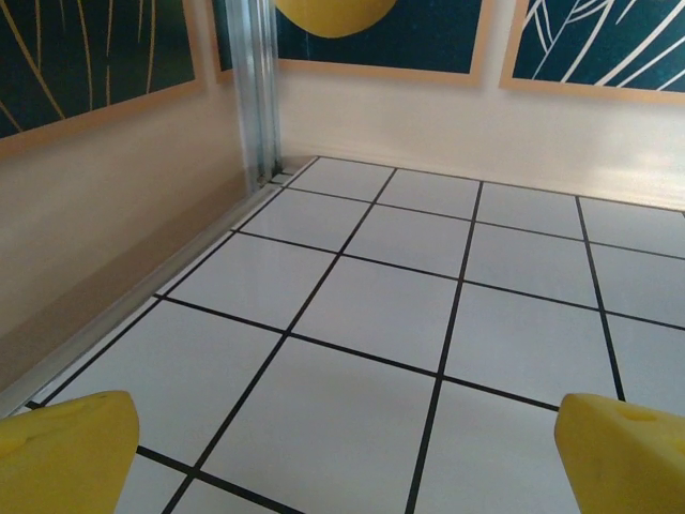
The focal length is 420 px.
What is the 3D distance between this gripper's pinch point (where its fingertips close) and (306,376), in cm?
16.0

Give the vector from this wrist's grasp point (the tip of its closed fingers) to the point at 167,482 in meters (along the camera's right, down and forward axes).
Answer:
(-0.082, 0.069, 0.101)

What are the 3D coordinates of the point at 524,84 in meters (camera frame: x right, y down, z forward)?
(0.185, -0.176, 0.421)

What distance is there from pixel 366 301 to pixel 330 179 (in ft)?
0.708

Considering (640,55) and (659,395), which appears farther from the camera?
(640,55)

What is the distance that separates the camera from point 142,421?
221 mm

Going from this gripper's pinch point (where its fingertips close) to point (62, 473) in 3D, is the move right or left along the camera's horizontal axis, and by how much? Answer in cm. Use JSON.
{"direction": "left", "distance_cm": 4.8}

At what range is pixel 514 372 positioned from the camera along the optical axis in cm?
25.3

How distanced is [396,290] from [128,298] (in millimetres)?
197

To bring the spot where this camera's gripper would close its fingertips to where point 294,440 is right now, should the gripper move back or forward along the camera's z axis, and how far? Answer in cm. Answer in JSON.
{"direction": "forward", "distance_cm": 12.0}

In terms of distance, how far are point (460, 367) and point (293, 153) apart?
0.380 m

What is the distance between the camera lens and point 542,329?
28.4cm

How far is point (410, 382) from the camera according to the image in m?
0.245

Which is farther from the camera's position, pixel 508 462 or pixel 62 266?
pixel 62 266

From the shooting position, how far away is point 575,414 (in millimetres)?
87

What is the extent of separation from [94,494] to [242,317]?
211 mm

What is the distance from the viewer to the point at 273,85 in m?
0.504

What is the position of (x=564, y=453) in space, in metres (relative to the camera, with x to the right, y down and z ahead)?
(0.050, 0.043, 0.093)

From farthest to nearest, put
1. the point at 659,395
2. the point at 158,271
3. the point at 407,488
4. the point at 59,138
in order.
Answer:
the point at 158,271, the point at 59,138, the point at 659,395, the point at 407,488

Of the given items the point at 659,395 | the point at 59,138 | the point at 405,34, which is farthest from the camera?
the point at 405,34

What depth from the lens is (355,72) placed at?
0.471m

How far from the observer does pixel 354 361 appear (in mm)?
258

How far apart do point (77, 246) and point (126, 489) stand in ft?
0.673

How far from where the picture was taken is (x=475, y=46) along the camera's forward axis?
41.9 cm

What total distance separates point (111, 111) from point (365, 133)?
27.3 cm

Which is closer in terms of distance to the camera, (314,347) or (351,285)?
(314,347)

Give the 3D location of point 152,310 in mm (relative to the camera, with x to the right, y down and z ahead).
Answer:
(-131, 35, 295)
